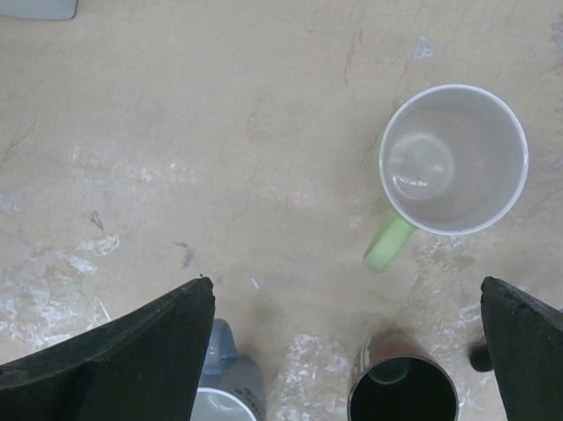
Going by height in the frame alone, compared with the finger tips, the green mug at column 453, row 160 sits higher.
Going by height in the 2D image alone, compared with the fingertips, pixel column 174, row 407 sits lower.
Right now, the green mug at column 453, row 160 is 22.5 cm from the gripper tips.
